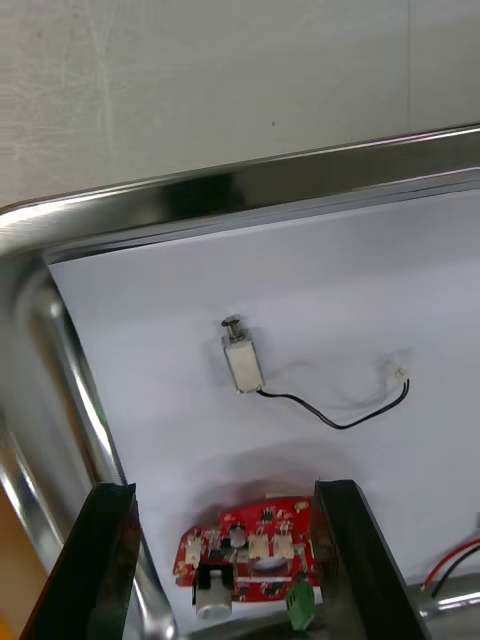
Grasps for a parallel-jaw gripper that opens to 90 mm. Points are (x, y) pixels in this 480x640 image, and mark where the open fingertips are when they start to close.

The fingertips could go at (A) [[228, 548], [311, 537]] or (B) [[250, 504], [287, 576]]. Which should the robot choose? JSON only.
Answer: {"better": "A", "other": "slips"}

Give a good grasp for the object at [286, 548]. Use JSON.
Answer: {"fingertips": [[203, 549], [333, 536]]}

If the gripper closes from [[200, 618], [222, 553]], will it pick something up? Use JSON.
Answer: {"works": true}

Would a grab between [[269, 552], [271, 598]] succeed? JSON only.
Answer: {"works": false, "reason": "misses"}

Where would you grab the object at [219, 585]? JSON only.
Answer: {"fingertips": [[171, 592], [258, 580]]}

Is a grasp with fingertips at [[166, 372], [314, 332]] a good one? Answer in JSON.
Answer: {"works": true}

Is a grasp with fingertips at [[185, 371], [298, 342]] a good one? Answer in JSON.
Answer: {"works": true}

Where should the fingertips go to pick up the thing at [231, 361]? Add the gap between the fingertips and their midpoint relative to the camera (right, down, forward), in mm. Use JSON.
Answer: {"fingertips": [[196, 361], [283, 337]], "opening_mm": 34, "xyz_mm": [4, 15, 148]}

